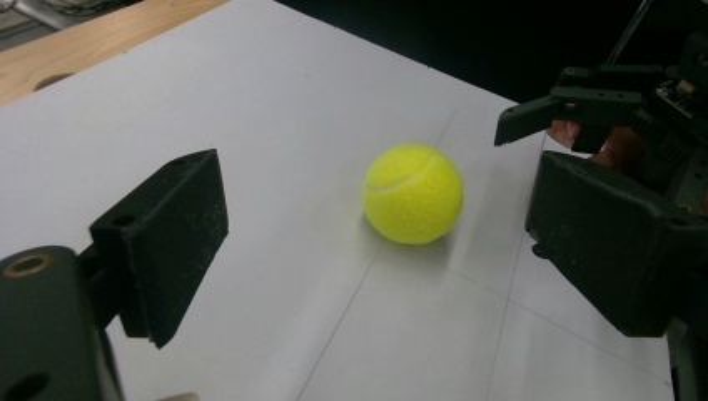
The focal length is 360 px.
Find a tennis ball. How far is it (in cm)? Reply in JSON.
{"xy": [414, 187], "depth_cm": 21.5}
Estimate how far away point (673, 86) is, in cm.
21.6
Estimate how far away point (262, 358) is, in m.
0.194
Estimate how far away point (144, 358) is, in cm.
18.4
